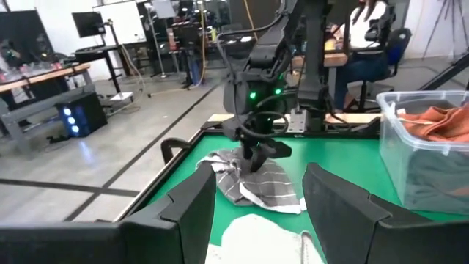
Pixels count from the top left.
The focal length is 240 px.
In the wrist camera image, the vertical offset of the checked towel at pixel (256, 182) from the gripper's pointing line is 8.9 inches down.
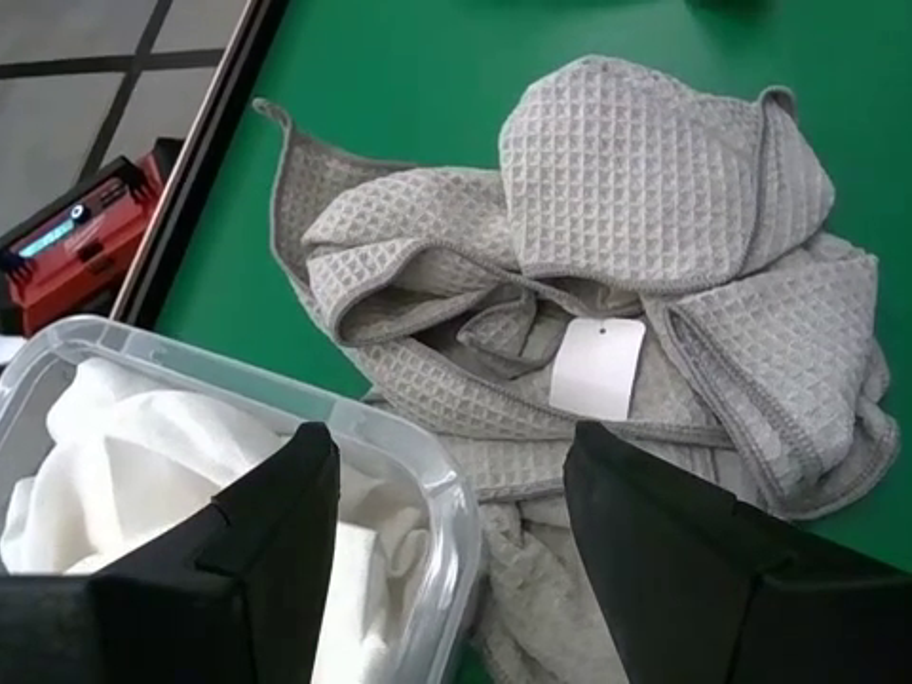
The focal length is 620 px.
In the wrist camera image, the vertical offset of the white towel at pixel (143, 456) from the gripper's pointing line is 1.6 inches down.
